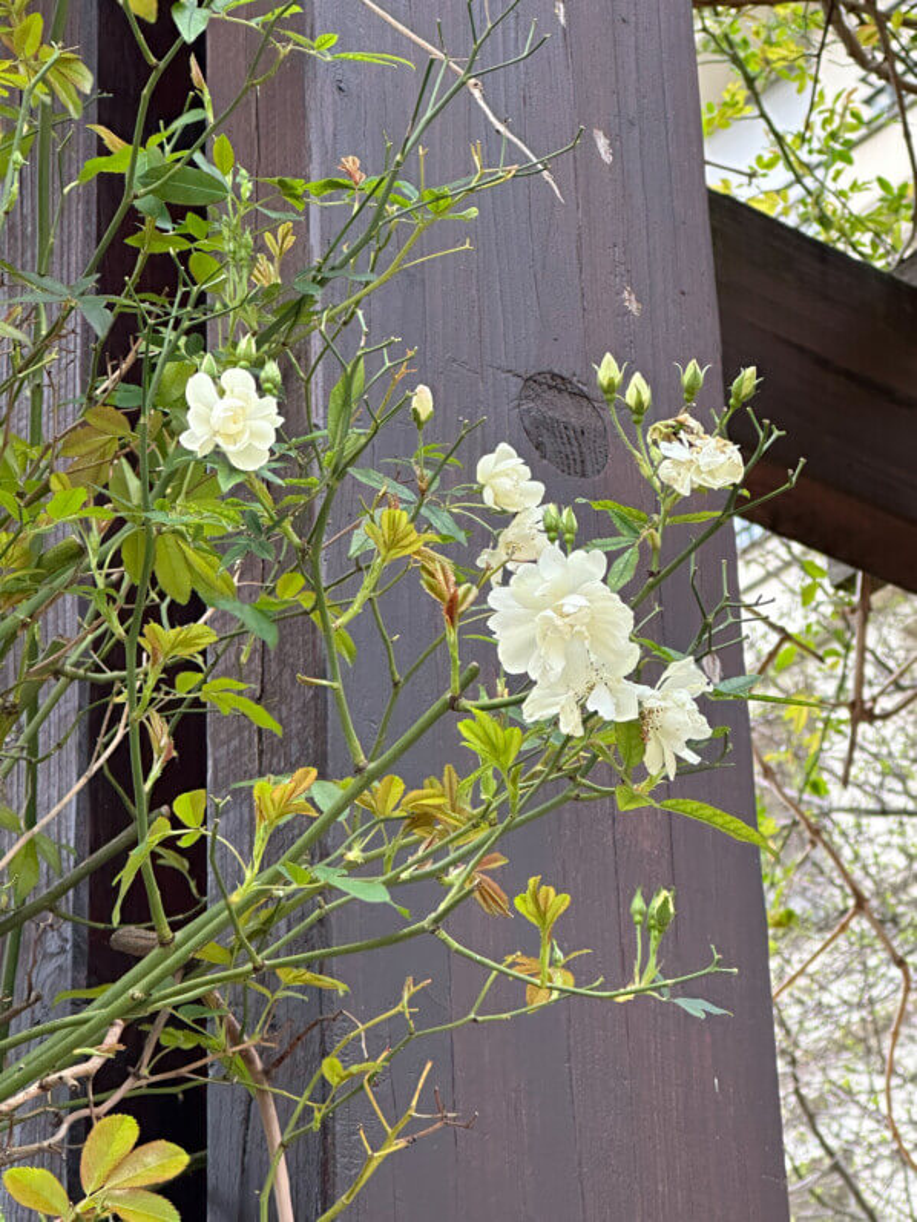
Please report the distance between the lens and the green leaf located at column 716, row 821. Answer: around 29.4 inches
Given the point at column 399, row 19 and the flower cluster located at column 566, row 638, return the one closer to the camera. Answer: the flower cluster located at column 566, row 638
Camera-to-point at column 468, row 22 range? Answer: around 42.6 inches
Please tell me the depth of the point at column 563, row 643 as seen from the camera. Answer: around 27.9 inches
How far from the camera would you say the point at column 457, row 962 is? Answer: around 36.2 inches
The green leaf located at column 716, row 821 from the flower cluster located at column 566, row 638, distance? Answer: around 3.3 inches
